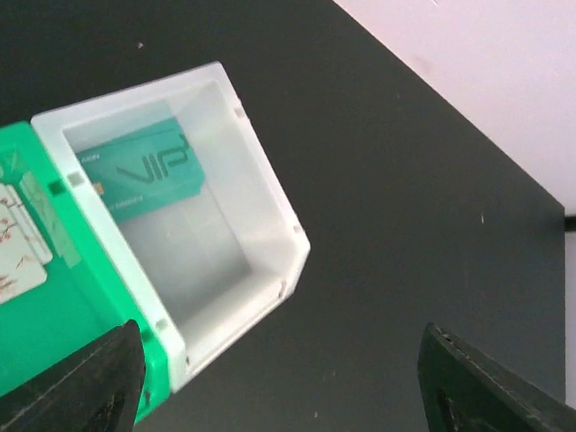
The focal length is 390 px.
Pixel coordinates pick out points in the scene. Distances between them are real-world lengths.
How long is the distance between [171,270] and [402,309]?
0.278 m

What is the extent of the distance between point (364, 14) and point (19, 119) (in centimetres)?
39.2

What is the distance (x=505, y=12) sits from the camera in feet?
1.400

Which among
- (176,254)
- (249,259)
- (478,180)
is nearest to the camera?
(176,254)

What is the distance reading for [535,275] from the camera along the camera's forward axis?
2.207 ft

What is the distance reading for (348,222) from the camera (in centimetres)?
41.8

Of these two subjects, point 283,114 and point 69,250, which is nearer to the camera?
point 69,250

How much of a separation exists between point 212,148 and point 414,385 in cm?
35.4

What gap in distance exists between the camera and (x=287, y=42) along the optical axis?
402 mm

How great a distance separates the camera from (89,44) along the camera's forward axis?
0.285m

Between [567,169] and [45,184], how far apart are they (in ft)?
2.584

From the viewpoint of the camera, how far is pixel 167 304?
11.41 inches

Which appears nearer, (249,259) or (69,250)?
(69,250)

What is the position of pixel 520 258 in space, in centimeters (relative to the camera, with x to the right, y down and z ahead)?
(38.5, 7.0, 64.6)

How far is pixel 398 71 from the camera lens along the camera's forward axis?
0.510 meters

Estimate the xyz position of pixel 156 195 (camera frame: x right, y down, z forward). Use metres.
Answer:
(-0.100, -0.015, 0.292)

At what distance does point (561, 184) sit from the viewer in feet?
2.400

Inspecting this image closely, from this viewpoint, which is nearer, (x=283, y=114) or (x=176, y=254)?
(x=176, y=254)

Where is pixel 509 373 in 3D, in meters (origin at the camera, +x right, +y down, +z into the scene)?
(0.039, 0.028, 0.069)

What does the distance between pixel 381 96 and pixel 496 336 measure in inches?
15.09

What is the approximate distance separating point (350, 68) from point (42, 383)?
454mm

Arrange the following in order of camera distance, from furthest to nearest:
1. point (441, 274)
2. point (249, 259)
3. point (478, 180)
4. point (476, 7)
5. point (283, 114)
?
point (478, 180) > point (441, 274) > point (476, 7) > point (283, 114) > point (249, 259)

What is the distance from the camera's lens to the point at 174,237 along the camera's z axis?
0.300 metres
